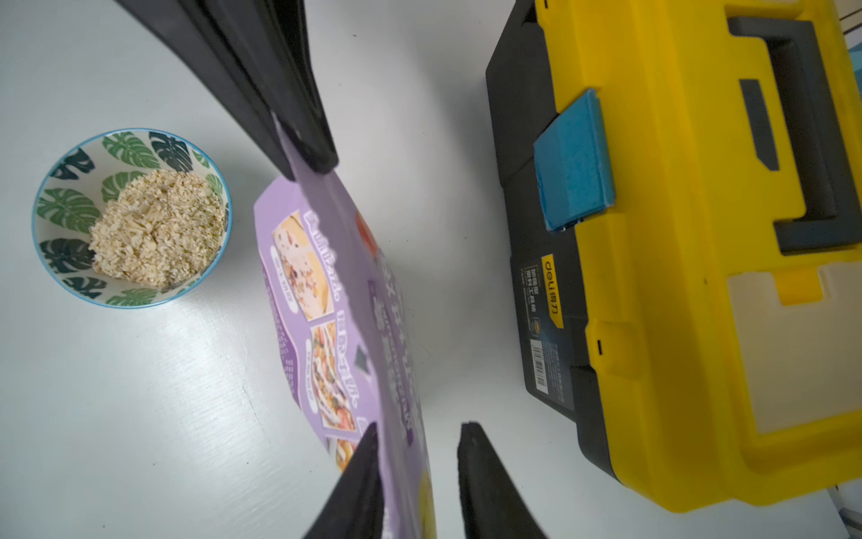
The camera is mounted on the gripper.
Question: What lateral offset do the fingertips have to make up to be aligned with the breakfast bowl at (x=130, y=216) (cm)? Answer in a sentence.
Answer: The TCP must translate sideways to align with the breakfast bowl, by 21.8 cm to the left.

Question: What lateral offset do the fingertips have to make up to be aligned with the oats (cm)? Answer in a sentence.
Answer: The TCP must translate sideways to align with the oats, by 20.4 cm to the left.

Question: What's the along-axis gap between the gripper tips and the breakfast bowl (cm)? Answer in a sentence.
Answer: Along the tool axis, the breakfast bowl sits beyond the tool tip by 15.0 cm.

